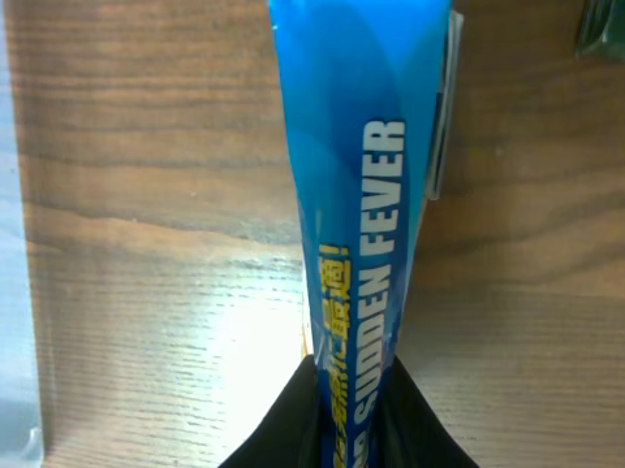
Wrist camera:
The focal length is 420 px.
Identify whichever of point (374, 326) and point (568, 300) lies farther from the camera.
Point (568, 300).
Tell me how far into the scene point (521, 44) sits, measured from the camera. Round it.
Approximately 0.16 m.
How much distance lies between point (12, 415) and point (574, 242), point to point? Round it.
Approximately 0.32 m.
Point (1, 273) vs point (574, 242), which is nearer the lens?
Point (574, 242).
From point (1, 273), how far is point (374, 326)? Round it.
Approximately 0.25 m.
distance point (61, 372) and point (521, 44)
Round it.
Approximately 0.28 m.
